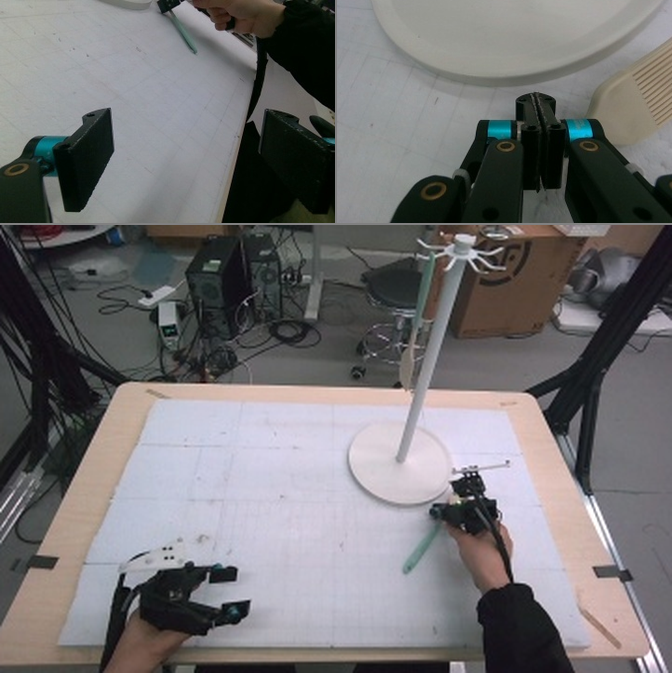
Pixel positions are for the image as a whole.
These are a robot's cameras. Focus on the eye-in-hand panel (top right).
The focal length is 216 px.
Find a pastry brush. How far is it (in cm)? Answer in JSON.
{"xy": [647, 101], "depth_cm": 9.7}
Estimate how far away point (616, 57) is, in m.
0.112
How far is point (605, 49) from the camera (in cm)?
10.5
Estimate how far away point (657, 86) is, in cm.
9.7
